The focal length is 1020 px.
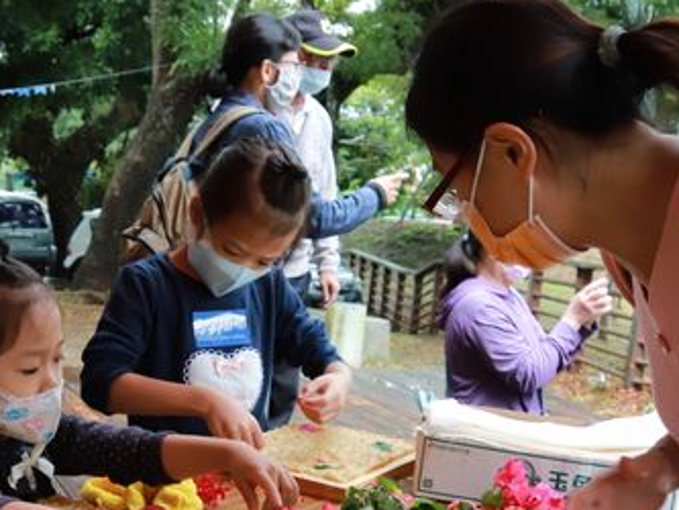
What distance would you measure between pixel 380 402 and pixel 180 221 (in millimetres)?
4905

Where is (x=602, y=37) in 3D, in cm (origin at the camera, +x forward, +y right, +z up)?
(137, 34, 28)

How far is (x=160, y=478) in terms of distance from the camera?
2.07m

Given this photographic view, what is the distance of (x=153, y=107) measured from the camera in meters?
10.8

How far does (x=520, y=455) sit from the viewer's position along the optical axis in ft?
6.89

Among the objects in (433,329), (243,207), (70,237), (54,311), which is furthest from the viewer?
(70,237)

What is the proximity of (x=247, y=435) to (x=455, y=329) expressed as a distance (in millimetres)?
1325

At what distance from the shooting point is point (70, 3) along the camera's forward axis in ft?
42.9

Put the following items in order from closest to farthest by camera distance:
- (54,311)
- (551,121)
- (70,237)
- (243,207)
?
1. (551,121)
2. (54,311)
3. (243,207)
4. (70,237)

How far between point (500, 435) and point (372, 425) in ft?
15.8

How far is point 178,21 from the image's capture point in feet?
33.9

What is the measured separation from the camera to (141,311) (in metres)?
2.50

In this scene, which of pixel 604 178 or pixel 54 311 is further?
pixel 54 311

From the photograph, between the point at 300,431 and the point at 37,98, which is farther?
the point at 37,98

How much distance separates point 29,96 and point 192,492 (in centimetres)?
1380

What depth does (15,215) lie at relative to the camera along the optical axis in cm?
1761

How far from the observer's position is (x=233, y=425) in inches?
84.8

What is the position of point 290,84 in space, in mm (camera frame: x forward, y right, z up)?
(3794, -182, 618)

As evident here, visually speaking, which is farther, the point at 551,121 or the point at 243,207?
the point at 243,207

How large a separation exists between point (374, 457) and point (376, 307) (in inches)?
487

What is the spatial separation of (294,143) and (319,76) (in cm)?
44

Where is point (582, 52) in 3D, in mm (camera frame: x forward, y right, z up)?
(1355, 310, 258)

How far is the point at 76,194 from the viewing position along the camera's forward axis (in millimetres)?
16370
